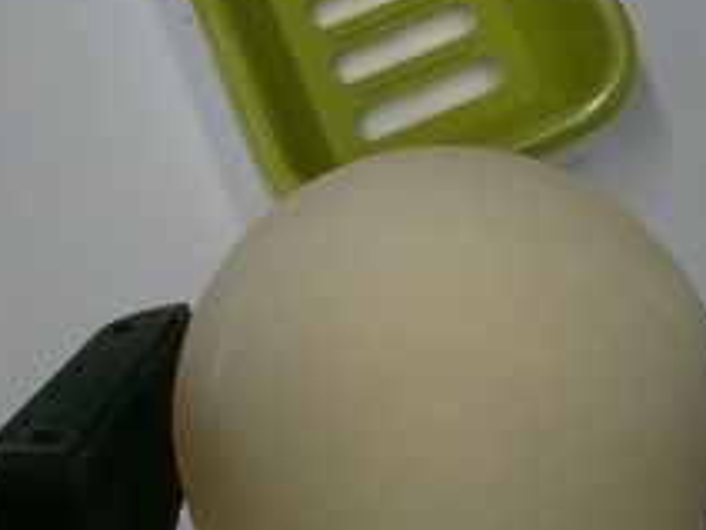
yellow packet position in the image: No yellow packet visible
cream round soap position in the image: column 454, row 415
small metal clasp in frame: No
